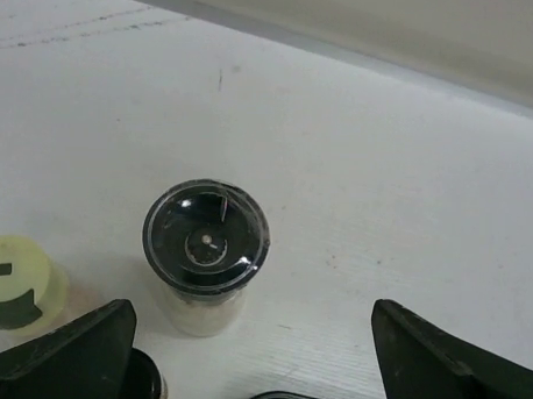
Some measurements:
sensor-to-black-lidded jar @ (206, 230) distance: 22.5 cm.
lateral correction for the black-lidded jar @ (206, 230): Left.
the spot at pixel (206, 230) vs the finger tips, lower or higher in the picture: Higher.
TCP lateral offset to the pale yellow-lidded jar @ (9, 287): Left: 12.3 cm.
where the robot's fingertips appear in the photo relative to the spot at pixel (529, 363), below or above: Above.
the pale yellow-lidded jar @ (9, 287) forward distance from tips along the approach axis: 5.0 cm.
